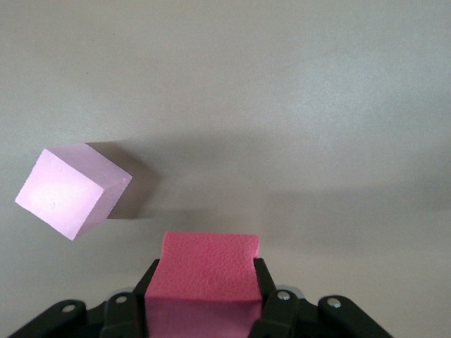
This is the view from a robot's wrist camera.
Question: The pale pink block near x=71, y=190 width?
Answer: around 85 mm

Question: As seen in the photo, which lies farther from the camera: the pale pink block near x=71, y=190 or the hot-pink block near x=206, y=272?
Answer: the pale pink block

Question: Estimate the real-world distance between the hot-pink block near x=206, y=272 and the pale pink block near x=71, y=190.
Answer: around 162 mm

